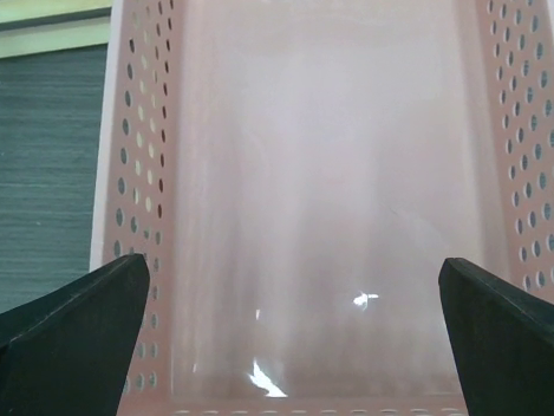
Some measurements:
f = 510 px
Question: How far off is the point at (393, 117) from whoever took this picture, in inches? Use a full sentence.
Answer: From the viewpoint of this photo, the point at (393, 117) is 12.1in away.

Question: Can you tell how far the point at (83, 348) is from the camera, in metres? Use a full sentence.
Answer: The distance from the camera to the point at (83, 348) is 0.109m.

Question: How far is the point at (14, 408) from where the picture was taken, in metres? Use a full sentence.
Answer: The camera sees the point at (14, 408) at a depth of 0.084m.

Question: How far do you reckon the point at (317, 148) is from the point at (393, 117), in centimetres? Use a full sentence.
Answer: The point at (393, 117) lies at a distance from the point at (317, 148) of about 5.1cm.

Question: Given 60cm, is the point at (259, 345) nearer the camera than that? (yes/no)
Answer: Yes.

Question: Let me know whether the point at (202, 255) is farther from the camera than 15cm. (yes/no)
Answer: Yes.

